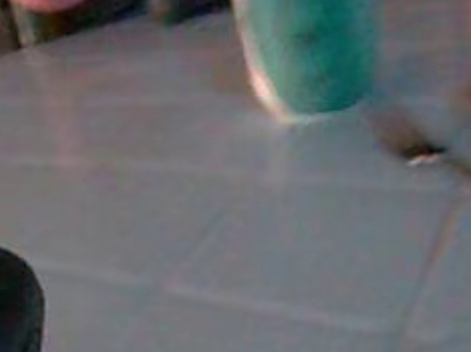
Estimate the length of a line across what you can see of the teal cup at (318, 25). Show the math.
Physical size ≈ 7.4 cm
Opposite edges: (239, 35), (373, 19)
Size in pixels = √((373 − 239)² + (35 − 19)²) = 135 px
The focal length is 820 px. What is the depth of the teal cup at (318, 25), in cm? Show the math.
Distance from the camera = focal length × physical size / size in pixels = 820 × 7.4 / 135 = 44.9 cm
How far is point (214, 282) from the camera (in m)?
0.322
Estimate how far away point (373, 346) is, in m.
0.265
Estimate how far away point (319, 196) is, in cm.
37.2
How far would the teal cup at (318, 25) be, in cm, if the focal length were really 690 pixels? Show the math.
Distance from the camera = focal length × physical size / size in pixels = 690 × 7.4 / 135 = 37.8 cm
